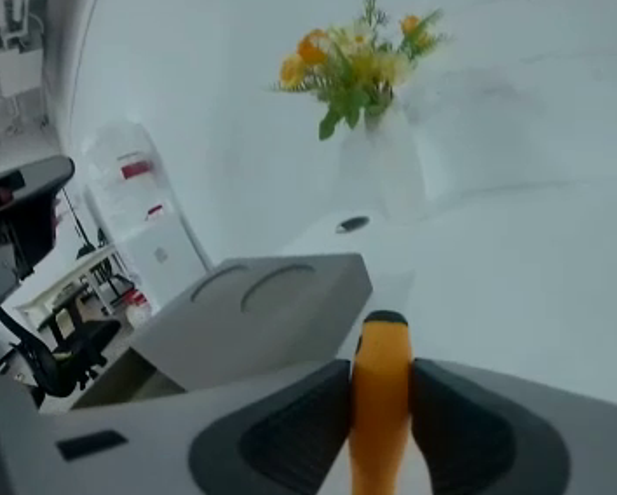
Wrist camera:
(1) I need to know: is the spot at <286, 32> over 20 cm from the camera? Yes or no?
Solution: Yes
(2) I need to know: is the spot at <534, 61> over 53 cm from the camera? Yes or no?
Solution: No
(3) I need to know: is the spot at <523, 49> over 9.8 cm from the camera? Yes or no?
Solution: Yes
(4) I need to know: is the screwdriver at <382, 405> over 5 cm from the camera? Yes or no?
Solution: Yes
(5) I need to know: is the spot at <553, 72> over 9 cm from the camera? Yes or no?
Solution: Yes
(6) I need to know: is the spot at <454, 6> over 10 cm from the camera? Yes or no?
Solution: Yes
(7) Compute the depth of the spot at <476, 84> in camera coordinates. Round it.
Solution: About 31 cm
